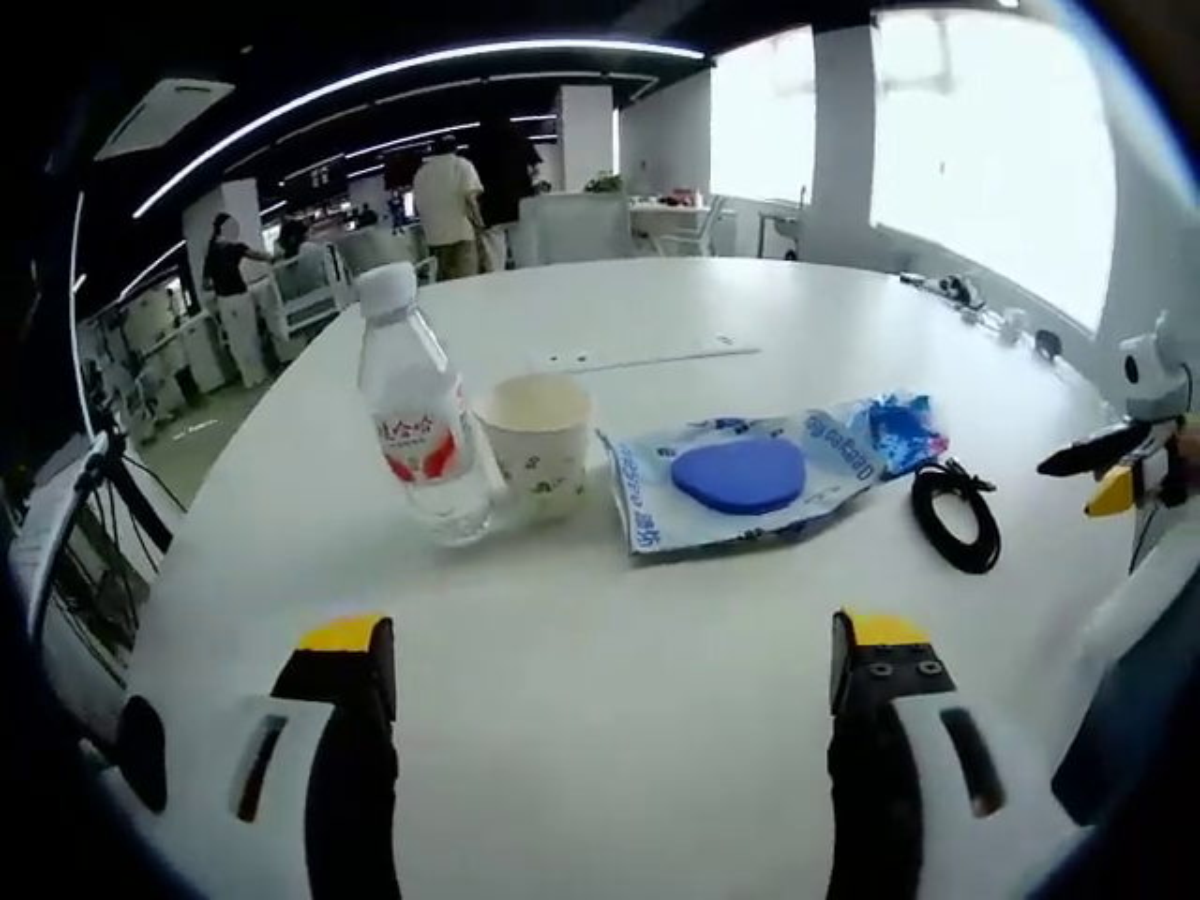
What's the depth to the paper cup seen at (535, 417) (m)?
0.254 metres
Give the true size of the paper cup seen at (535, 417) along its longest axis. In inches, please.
3.8 inches
